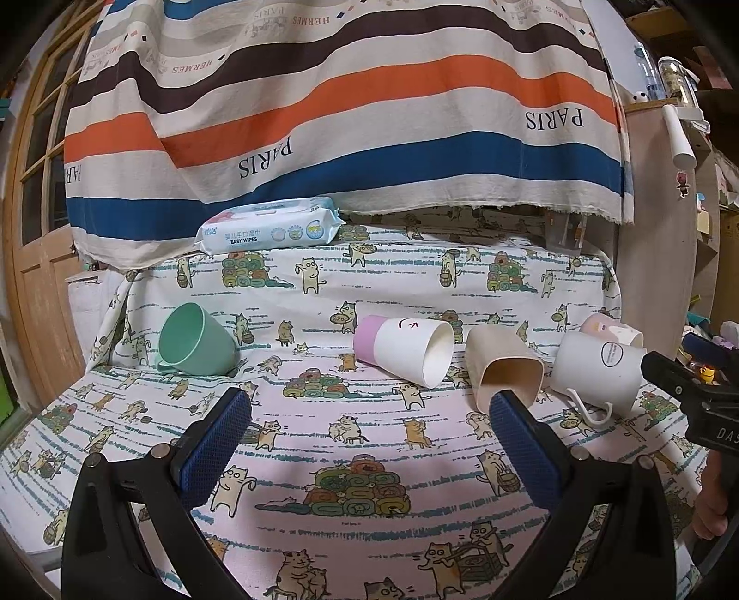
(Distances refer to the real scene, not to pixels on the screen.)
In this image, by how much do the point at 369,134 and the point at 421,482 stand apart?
44.0 cm

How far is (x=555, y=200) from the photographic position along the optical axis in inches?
15.01

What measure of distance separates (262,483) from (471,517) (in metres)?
0.157

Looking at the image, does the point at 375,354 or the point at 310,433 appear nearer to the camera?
the point at 310,433

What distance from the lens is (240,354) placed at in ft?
1.280

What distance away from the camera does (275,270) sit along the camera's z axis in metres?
0.375

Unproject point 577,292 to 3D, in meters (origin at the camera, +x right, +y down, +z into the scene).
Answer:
(0.400, -0.030, 0.436)

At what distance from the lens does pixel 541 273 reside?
0.413 metres

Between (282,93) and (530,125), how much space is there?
16.90 inches

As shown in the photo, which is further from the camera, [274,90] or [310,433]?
[274,90]

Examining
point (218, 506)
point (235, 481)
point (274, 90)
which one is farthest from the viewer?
point (274, 90)

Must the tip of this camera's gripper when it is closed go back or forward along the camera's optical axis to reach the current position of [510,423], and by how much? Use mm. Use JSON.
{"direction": "back", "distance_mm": 43}

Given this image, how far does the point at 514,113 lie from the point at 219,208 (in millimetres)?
515

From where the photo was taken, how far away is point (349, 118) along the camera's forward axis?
0.365m

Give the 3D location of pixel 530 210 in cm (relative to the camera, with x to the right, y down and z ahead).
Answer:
(36.1, -21.9, 53.3)

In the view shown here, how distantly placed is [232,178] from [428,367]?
428 millimetres

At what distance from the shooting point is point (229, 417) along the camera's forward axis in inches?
3.32

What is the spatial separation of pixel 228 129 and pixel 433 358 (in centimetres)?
46.0

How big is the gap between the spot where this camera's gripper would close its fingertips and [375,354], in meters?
0.203

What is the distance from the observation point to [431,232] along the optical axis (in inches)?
19.28

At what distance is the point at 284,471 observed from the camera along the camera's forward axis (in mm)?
194

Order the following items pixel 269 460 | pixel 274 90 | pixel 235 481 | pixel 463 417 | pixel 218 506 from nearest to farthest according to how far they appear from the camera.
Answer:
pixel 218 506 < pixel 235 481 < pixel 269 460 < pixel 463 417 < pixel 274 90

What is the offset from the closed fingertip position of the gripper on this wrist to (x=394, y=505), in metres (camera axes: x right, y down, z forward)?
(0.019, 0.105, 0.035)

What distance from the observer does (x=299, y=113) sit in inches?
14.69

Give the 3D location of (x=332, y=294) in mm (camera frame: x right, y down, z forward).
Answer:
(-49, -19, 390)

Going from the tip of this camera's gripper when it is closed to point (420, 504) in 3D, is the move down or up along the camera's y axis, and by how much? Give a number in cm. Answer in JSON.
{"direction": "down", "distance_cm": 10.5}
